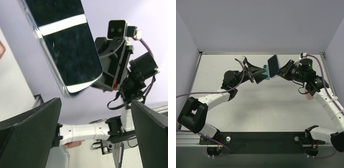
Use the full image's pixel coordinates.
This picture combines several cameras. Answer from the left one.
Input: The gripper needs to line up with the phone at [67, 46]; what side-to-side move does that take? Measure in centimeters.
Output: left by 3.1 centimeters
Input: What is the depth gap between the gripper fingertips and the phone at [67, 46], along the approach direction only? Measure in centimeters.
Output: around 4.5 centimeters
